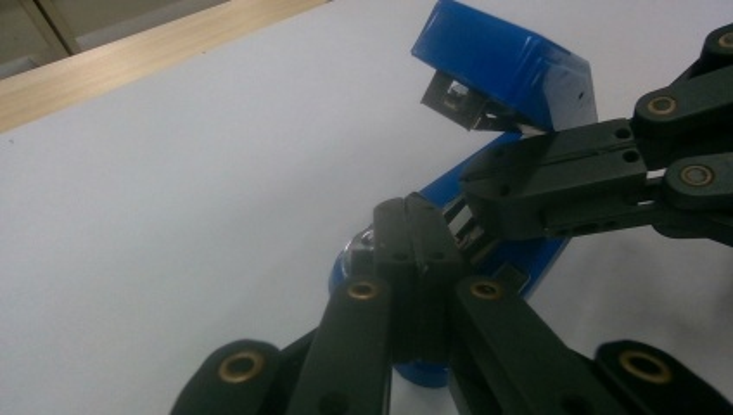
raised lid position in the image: (510, 70)
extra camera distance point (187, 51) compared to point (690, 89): 8 inches
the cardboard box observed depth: Not in frame
